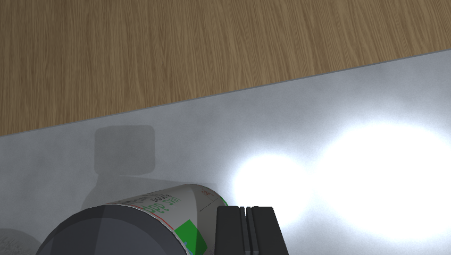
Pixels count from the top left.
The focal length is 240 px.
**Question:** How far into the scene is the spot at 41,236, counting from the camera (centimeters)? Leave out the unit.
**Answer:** 21.2

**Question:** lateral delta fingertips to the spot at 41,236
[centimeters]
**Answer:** 17.5 to the left

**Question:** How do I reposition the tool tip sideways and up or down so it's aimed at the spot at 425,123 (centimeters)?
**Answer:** 14.0 to the right; 3.2 up

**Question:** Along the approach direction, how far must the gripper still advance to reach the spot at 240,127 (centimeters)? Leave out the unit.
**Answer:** 9.5

